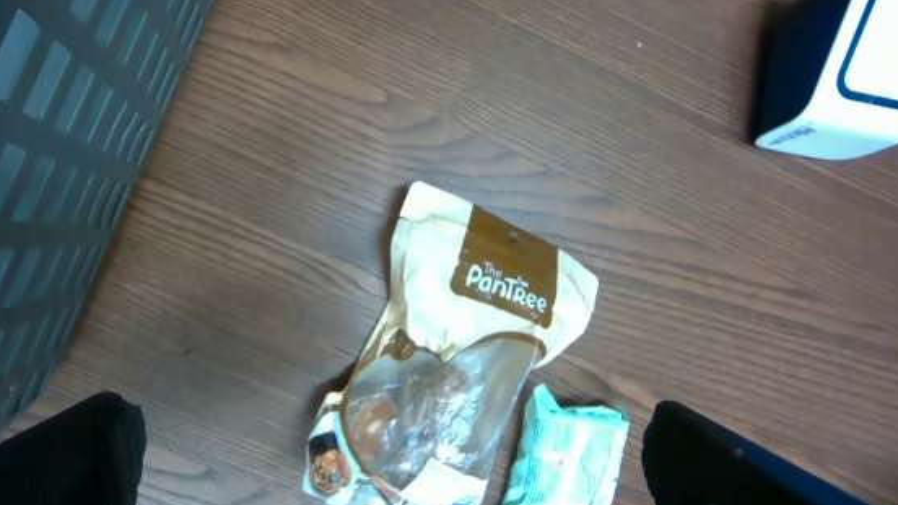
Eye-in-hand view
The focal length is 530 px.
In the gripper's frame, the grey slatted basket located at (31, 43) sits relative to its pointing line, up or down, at 0.055 m up.
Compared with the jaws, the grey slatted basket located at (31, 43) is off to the left.
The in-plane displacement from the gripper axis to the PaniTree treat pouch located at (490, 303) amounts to 0.063 m right and 0.111 m down.
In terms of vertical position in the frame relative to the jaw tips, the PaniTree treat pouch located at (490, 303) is further up.
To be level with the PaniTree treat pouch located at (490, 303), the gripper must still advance 0.209 m.
